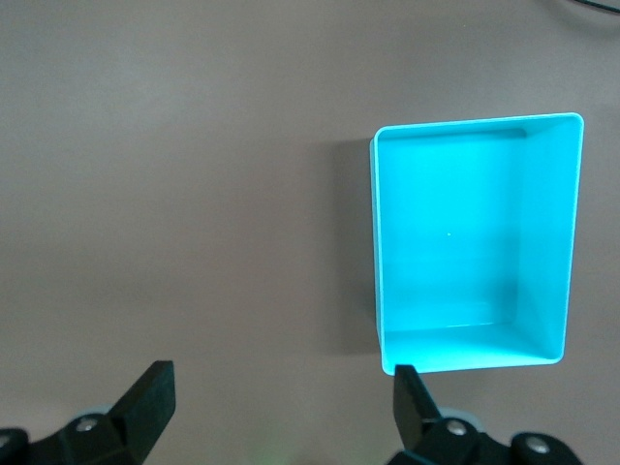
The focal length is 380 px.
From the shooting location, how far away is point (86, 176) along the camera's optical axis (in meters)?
0.537

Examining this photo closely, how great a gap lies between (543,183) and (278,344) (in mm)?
453

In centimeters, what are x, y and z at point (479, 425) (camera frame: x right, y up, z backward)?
(28.4, -32.7, -63.3)

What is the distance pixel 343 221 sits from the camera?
554 mm

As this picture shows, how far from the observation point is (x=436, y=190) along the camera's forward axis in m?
0.544

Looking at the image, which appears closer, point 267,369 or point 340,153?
point 340,153

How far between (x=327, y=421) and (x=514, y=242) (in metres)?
0.419

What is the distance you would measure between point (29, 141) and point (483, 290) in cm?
70.4

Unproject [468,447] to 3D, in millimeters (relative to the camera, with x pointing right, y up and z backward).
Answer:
(40, -55, -96)

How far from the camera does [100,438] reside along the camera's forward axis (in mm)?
101

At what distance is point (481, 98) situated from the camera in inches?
20.34

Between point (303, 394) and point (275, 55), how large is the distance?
521 mm

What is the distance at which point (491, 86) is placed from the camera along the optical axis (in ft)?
1.683

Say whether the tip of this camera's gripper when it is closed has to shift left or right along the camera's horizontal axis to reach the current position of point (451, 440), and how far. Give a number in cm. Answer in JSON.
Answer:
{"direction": "right", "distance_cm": 4.8}

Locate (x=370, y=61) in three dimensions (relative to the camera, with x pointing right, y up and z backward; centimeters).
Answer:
(7.9, 23.4, -50.5)

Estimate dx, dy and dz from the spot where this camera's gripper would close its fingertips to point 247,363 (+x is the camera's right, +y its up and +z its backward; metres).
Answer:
(-0.094, -0.150, -0.442)

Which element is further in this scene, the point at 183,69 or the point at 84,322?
the point at 84,322

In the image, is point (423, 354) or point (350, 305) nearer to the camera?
point (423, 354)

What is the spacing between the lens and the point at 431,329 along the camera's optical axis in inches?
23.28

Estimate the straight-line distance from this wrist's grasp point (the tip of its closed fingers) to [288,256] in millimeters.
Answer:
403

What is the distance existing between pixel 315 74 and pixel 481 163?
0.877ft

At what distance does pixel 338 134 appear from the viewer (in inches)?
20.73

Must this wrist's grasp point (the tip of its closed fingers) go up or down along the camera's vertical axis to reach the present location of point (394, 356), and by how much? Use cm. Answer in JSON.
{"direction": "down", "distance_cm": 11.5}

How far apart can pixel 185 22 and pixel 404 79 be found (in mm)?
303

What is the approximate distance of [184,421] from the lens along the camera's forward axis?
629 millimetres
